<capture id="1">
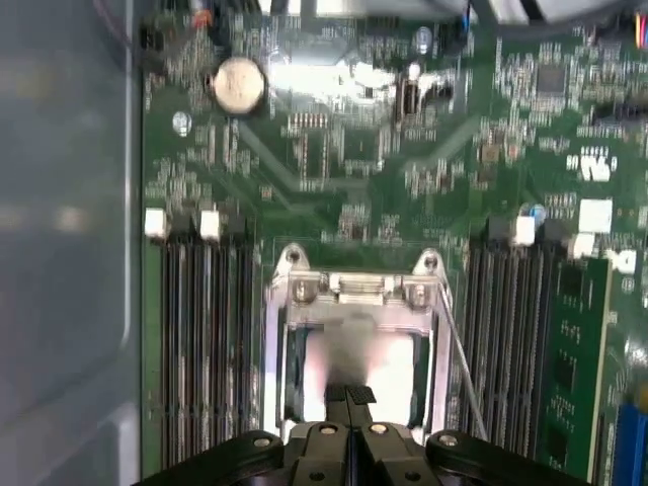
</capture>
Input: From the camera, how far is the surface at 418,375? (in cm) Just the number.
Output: 16.5
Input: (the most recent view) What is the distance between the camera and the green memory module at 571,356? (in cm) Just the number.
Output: 14.7
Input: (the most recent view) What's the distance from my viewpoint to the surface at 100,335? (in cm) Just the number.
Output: 14.3
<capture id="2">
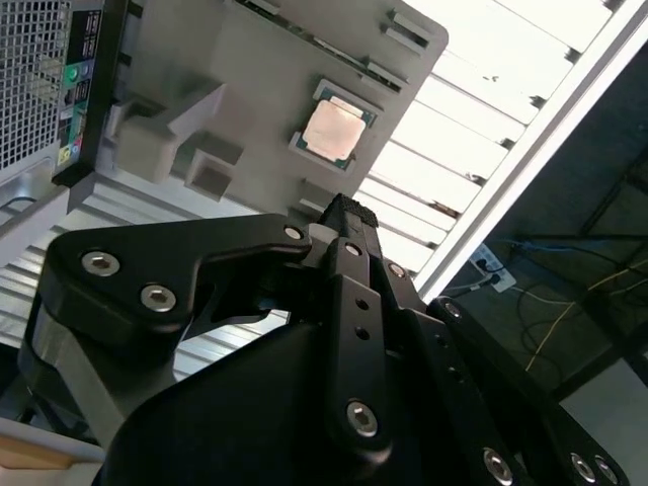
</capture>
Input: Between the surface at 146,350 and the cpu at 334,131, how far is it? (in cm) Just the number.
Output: 28.4
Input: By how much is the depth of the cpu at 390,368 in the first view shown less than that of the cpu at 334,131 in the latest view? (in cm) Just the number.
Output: 16.9
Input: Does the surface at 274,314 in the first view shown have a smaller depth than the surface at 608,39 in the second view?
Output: Yes.
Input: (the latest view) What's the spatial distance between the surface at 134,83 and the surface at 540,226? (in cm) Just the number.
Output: 129.2
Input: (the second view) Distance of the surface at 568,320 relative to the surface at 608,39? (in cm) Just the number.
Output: 147.2
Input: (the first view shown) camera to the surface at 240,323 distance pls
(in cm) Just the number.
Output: 16.6
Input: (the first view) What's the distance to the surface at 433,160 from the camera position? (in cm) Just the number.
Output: 16.2
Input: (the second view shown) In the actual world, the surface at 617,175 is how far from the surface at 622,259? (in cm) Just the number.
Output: 30.7
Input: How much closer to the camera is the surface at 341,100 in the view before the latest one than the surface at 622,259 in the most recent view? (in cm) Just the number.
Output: 115.8
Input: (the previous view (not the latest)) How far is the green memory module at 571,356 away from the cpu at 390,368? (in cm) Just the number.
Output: 6.7
